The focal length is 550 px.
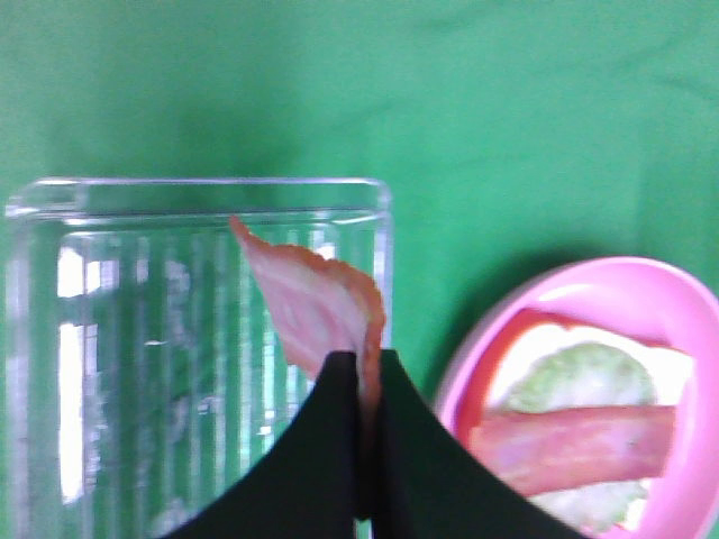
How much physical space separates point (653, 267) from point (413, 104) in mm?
156

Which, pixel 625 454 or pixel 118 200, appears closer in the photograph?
pixel 118 200

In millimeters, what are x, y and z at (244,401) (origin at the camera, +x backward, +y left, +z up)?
(-257, 52, -72)

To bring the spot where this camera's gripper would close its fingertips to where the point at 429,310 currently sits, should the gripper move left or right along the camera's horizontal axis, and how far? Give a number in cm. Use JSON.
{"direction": "right", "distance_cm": 3.8}

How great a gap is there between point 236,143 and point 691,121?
0.925ft

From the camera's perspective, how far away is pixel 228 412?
0.835ft

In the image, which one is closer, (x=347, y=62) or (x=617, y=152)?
(x=347, y=62)

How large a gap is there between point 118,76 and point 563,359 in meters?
0.250

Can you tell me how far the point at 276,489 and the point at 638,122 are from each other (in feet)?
1.097

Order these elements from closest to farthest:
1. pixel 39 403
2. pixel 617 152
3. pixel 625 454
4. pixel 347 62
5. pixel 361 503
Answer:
pixel 361 503, pixel 39 403, pixel 347 62, pixel 625 454, pixel 617 152

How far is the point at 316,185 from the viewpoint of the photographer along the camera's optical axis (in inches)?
10.36

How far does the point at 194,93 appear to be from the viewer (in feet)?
0.795

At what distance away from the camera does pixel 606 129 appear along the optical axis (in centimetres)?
32.5

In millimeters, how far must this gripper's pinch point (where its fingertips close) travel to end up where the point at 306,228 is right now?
148

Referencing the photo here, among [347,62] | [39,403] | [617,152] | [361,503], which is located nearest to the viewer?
[361,503]

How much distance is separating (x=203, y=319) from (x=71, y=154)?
87 millimetres

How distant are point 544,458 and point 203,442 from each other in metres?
0.167

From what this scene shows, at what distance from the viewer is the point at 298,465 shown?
0.075 m

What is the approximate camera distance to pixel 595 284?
0.310 metres

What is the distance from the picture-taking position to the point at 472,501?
66mm

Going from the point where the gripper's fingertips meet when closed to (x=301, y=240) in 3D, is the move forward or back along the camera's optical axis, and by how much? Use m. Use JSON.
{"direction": "forward", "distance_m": 0.141}

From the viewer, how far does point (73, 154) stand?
0.227 meters

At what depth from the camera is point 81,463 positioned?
0.233 meters

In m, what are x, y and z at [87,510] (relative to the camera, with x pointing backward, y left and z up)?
(-0.234, 0.113, -0.111)

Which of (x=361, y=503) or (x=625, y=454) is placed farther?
(x=625, y=454)

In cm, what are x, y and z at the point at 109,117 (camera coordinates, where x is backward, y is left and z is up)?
(-23.1, 10.2, 5.3)

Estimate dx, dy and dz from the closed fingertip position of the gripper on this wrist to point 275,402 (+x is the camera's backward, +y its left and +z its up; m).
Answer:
(-0.141, 0.038, -0.043)
